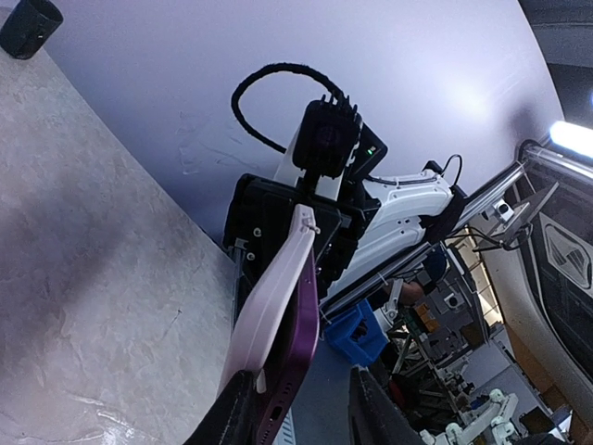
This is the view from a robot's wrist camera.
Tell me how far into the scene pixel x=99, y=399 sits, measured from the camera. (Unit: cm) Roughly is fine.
The depth is 21 cm.

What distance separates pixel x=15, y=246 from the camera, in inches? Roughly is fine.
Its depth is about 9 in.

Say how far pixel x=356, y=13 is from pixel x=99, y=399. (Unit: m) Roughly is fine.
It comes to 0.71 m.

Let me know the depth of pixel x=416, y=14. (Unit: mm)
Its depth is about 557 mm.

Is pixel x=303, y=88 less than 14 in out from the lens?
no

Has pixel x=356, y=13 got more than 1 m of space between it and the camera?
no

